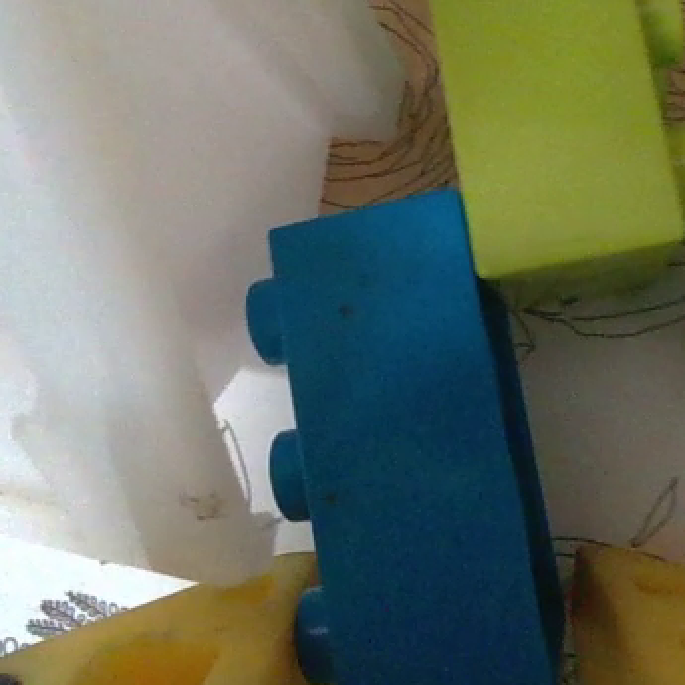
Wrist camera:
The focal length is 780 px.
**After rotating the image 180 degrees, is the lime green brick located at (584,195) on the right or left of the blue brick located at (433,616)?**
Left

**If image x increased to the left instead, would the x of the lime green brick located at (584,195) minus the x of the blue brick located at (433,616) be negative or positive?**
Negative

